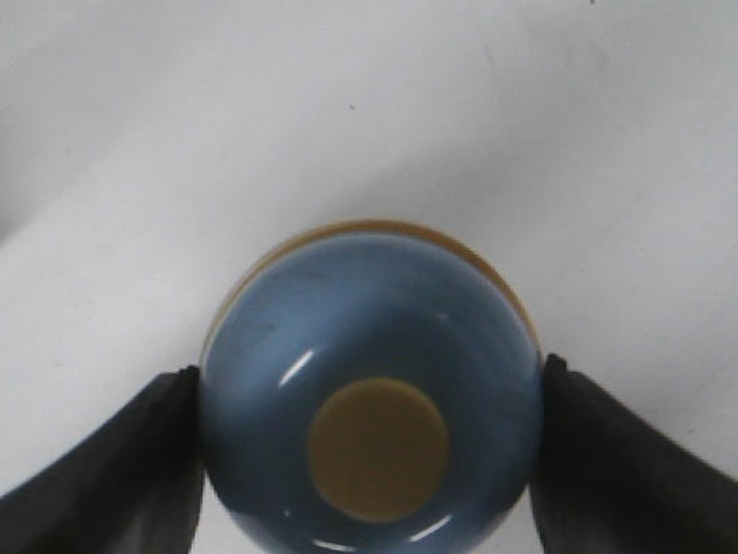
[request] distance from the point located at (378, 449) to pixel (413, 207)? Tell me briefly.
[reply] About 12.0 centimetres apart.
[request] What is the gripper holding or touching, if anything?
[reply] A round, glossy blue-grey object
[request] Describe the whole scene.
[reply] A glossy, round, blue-grey object with a tan circle in its middle, perhaps an upside-down bowl or cup, sits between two dark gripper fingers. Behind it is a plain, pale grey surface with soft shadows and a few tiny dark specks.
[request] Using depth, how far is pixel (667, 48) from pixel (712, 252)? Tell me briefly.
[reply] Approximately 6.4 centimetres.
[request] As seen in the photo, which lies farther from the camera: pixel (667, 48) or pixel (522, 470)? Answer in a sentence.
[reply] Pixel (667, 48), it's more distant.
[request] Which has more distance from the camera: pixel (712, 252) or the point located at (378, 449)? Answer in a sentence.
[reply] Pixel (712, 252) is the more distant one.
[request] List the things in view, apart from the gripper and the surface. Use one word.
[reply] Bowl
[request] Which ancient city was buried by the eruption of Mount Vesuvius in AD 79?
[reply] The Roman city of Pompeii was buried by that eruption.
